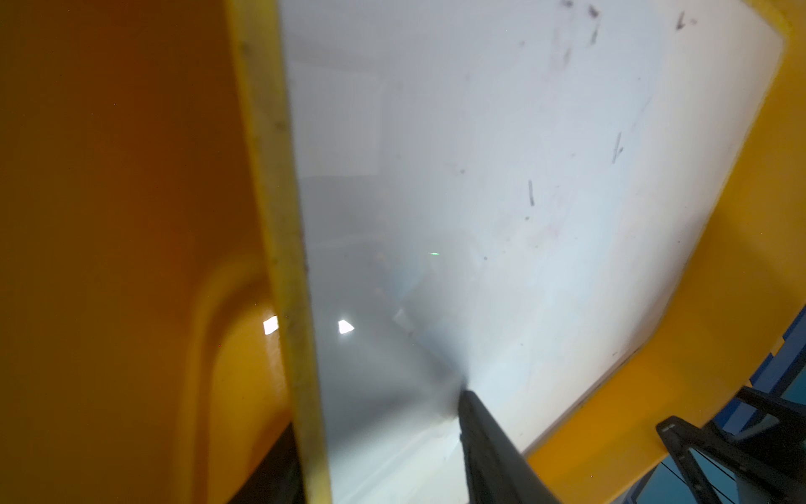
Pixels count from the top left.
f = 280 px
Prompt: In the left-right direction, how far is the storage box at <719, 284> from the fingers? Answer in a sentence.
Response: Lining my fingers up with the storage box at <719, 284> takes a sideways move of 0.242 metres to the right.

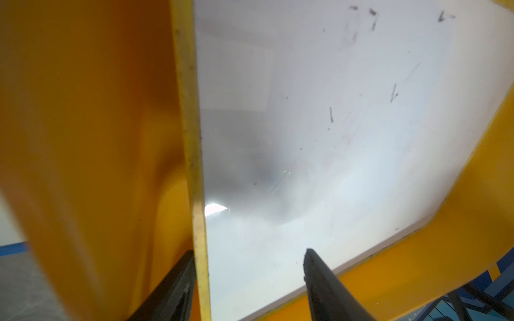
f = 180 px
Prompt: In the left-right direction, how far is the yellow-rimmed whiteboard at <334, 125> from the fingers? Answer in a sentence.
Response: Lining my fingers up with the yellow-rimmed whiteboard at <334, 125> takes a sideways move of 0.043 metres to the right.

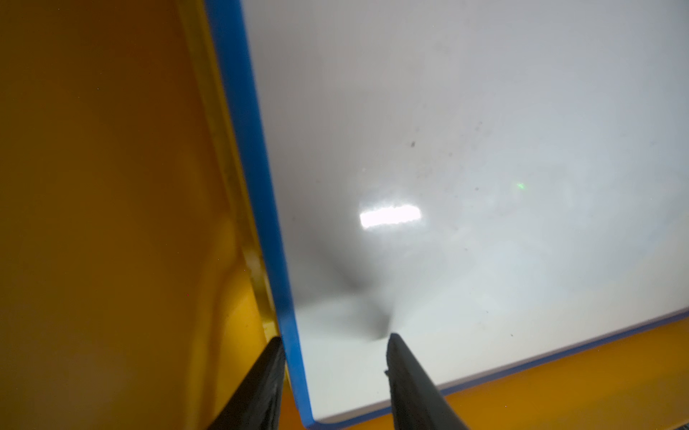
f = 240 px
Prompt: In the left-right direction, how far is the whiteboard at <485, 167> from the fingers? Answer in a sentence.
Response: Lining my fingers up with the whiteboard at <485, 167> takes a sideways move of 0.041 metres to the right.

